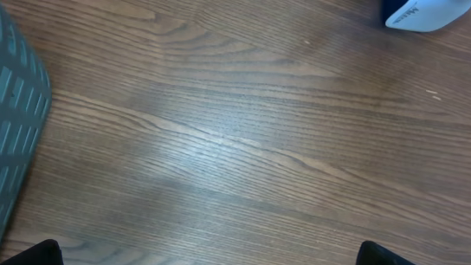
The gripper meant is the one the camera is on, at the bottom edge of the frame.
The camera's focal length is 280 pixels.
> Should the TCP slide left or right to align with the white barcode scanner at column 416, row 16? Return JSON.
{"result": "right"}
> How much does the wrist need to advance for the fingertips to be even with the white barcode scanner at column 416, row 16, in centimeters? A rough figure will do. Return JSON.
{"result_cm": 34}
